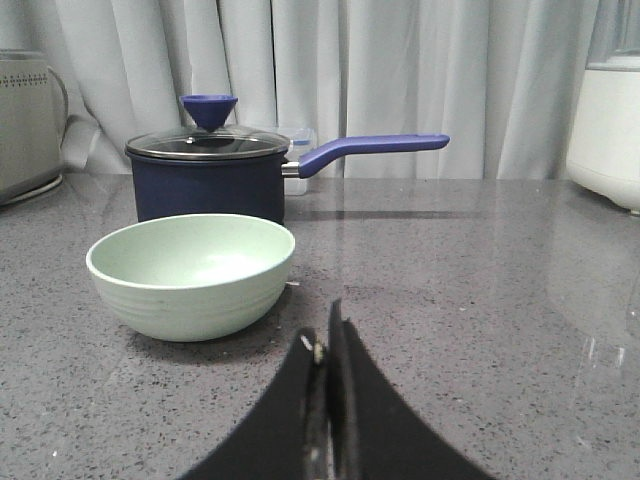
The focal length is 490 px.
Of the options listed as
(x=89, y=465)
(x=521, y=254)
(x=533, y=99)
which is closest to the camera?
(x=89, y=465)

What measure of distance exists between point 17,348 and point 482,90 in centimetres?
64.4

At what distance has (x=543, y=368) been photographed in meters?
0.293

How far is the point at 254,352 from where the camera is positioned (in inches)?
12.16

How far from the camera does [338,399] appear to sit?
0.087 metres

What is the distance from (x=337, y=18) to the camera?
69.9 centimetres

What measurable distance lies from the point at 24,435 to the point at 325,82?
0.603 metres

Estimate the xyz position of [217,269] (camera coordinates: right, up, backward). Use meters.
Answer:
(-0.079, -0.033, -0.392)

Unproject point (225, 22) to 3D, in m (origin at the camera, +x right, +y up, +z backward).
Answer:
(-0.130, 0.292, -0.704)

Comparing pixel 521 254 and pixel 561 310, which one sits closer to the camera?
pixel 561 310

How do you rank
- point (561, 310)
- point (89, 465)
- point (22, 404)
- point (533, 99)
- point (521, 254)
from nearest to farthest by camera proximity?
1. point (89, 465)
2. point (22, 404)
3. point (561, 310)
4. point (521, 254)
5. point (533, 99)

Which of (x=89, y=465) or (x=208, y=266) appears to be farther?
(x=208, y=266)

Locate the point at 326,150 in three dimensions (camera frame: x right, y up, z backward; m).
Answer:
(0.010, 0.081, -0.509)

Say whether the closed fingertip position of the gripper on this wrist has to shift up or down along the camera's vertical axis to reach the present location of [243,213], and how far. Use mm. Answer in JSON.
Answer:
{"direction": "up", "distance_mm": 46}

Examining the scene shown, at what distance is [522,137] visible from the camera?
0.729m

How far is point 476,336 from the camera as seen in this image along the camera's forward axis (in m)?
0.326

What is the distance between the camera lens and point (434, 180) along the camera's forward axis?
74.1cm

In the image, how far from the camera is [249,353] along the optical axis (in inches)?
12.11

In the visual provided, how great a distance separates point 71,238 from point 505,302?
412 millimetres

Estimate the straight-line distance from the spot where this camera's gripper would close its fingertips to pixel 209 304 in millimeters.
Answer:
172

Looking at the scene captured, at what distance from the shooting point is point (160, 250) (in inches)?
14.82

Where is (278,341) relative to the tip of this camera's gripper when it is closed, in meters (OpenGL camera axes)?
(-0.028, -0.042, -0.205)

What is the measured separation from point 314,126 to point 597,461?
605 millimetres

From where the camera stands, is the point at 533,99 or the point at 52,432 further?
the point at 533,99

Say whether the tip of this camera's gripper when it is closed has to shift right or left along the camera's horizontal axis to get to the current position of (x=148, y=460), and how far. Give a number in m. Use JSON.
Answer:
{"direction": "left", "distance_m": 0.079}

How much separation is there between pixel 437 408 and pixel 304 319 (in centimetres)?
11.8

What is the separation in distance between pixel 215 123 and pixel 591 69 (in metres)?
0.463
